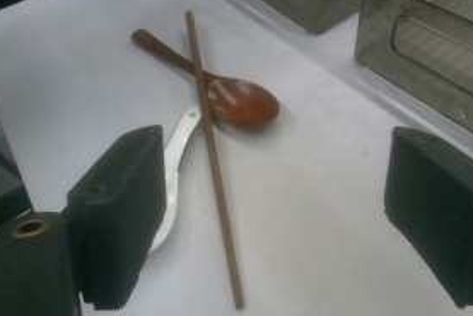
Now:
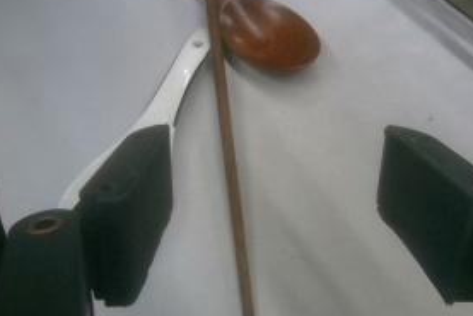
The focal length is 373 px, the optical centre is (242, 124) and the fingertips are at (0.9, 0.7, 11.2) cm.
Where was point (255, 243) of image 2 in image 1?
[242, 250]
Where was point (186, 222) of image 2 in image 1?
[189, 242]
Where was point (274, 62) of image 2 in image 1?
[248, 121]
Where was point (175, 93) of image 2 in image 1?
[176, 151]
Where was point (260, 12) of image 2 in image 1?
[236, 88]
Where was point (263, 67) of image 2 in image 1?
[241, 126]
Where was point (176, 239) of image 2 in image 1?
[182, 255]
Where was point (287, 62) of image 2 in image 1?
[257, 120]
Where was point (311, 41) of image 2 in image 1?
[273, 105]
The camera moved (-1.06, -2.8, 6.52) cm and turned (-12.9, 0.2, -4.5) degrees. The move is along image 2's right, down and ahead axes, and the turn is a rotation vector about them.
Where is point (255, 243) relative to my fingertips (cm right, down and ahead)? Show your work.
Same point in image 1: (242, 250)
Lens distortion: small
With the camera's turn undone = (242, 250) rotated by (12.9, -0.2, 4.5) degrees = (235, 161)
Parallax in y = 161 − 243 = -82 px
Pixels from centre = 161 − 124 = 37 px
Depth = (focal length × move down − pixels from centre × move ahead) ÷ parallax = (373 × (-2.8) − 37 × 6.52) ÷ (-82) = (-1044.4 − 241.24) ÷ (-82) = -1285.64 ÷ (-82) = 15.7 cm
Right of the camera = (x − centre x) × depth ÷ focal length = (255 − 242) × 15.7 ÷ 373 = 0.5 cm
Down from the camera = (y − centre y) × depth ÷ focal length = (243 − 124) × 15.7 ÷ 373 = 5.0 cm
From the fingertips = (right, down, depth) − fingertips = (0.5, 5.0, 15.7) − (0.9, 0.7, 11.2) = (-0.4, 4.3, 4.5) cm
Between the fingers? no
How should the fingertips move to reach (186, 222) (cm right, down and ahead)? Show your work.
Same point in image 1: (189, 242)
Lens distortion: small
With the camera's turn undone = (189, 242) rotated by (12.9, -0.2, 4.5) degrees = (184, 150)
Parallax in y = 150 − 222 = -72 px
Pixels from centre = 150 − 124 = 26 px
Depth = (focal length × move down − pixels from centre × move ahead) ÷ parallax = (373 × (-2.8) − 26 × 6.52) ÷ (-72) = (-1044.4 − 169.52) ÷ (-72) = -1213.92 ÷ (-72) = 16.9 cm
Right of the camera = (x − centre x) × depth ÷ focal length = (186 − 242) × 16.9 ÷ 373 = -2.5 cm
Down from the camera = (y − centre y) × depth ÷ focal length = (222 − 124) × 16.9 ÷ 373 = 4.4 cm
From the fingertips = (right, down, depth) − fingertips = (-2.5, 4.4, 16.9) − (0.9, 0.7, 11.2) = (-3.4, 3.7, 5.7) cm
Between the fingers? no
